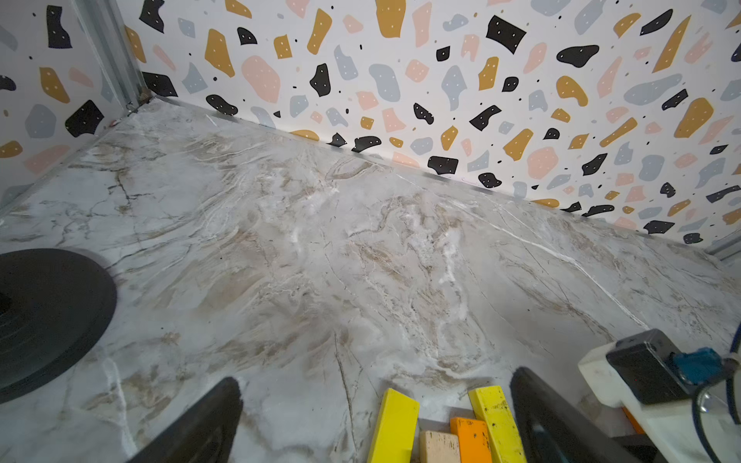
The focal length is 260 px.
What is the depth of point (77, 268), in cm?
22.2
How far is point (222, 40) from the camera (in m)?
0.37
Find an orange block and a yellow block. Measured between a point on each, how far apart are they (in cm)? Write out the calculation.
Orange block: pixel (472, 433), depth ≈ 22.3 cm
Yellow block: pixel (392, 444), depth ≈ 20.3 cm
Offset across the image ≈ 7.1 cm
Depth offset = 22.3 - 20.3 = 2.0 cm
Total distance = √(offset across the image² + depth offset²) = √(7.1² + 2.0²) = 7.4 cm
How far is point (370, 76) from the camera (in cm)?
39.3
